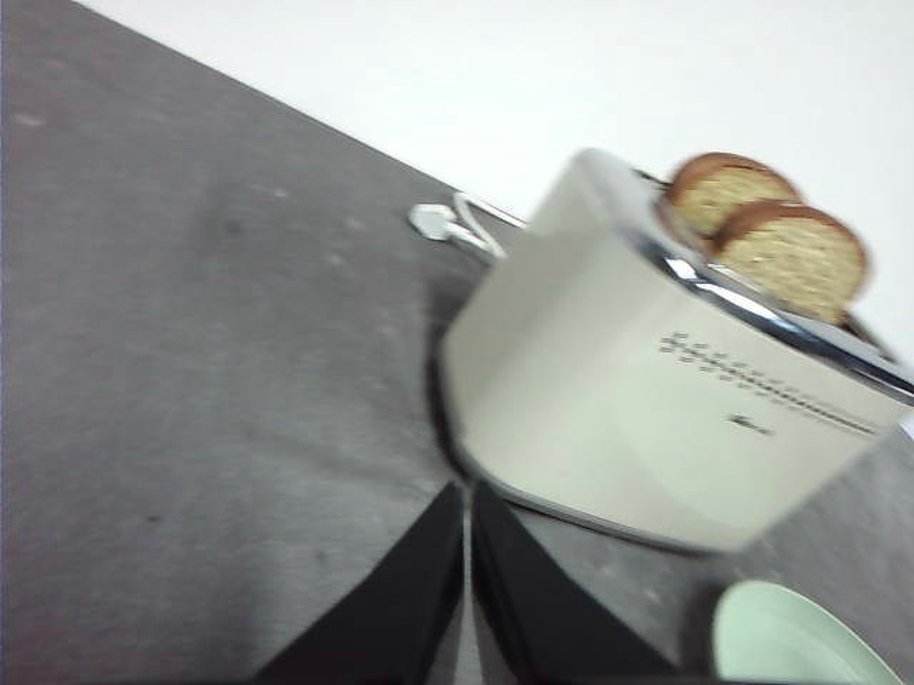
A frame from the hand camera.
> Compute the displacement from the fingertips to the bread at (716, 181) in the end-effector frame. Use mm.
right 145; up 26; forward 287
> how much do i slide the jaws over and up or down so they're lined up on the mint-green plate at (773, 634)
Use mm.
right 204; down 265
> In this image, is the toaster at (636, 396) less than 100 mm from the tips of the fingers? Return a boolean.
False
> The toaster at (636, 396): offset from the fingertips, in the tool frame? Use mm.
right 86; down 72; forward 198
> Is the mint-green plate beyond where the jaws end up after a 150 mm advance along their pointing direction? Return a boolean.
True
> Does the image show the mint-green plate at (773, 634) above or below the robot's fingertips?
Below
